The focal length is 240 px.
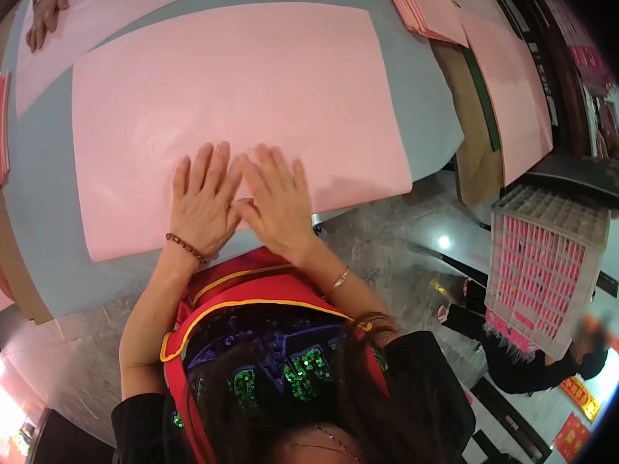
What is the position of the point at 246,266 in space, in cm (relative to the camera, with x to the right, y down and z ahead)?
(-10.0, 5.5, 36.9)

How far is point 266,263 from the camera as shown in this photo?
1.220 ft

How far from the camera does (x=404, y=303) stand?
124.2cm

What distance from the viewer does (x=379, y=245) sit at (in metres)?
1.065

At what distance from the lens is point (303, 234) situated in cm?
31.7

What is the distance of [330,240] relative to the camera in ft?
3.174

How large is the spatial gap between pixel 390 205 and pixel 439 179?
0.334 meters

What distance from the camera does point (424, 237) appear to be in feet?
3.690

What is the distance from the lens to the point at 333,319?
0.724ft

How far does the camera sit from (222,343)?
19.6 centimetres

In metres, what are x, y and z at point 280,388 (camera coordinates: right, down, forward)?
(-0.022, 0.139, 0.178)

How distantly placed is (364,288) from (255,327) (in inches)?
7.75

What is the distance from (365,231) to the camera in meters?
1.005

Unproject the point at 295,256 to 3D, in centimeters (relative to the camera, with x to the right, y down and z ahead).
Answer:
(-1.8, 3.2, 31.5)
